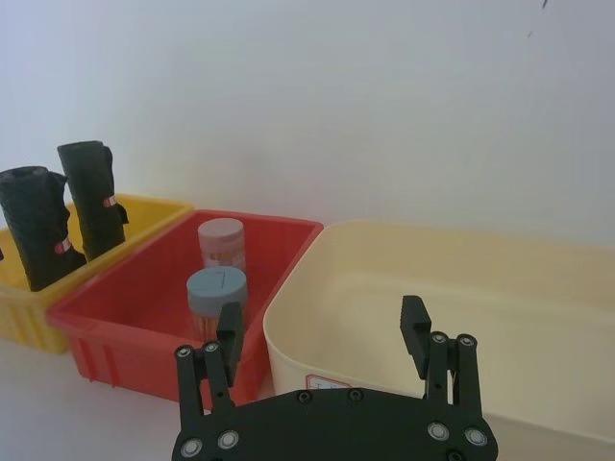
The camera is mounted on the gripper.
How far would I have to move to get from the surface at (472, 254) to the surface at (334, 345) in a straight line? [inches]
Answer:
7.6
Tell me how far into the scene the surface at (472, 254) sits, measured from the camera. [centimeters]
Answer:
43.5
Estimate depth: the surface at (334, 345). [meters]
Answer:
0.372
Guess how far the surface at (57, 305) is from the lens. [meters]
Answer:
0.306
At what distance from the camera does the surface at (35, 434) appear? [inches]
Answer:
11.2
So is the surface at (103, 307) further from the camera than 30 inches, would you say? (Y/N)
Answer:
N
